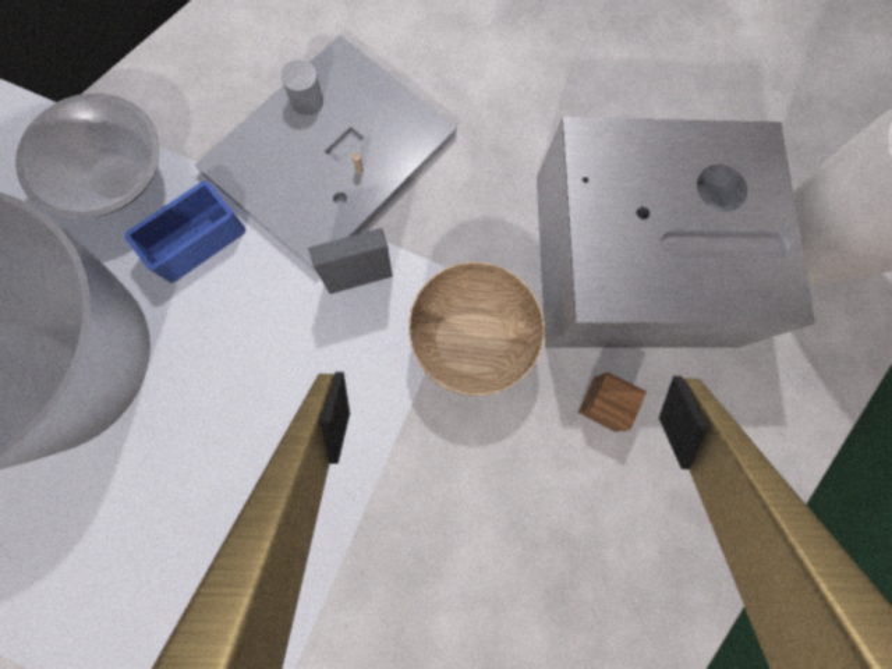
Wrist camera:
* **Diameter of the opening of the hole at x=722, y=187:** 3 centimeters
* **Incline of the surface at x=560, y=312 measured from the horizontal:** 90°
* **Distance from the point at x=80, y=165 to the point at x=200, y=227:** 10 centimeters
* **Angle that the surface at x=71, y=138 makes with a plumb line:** 41°
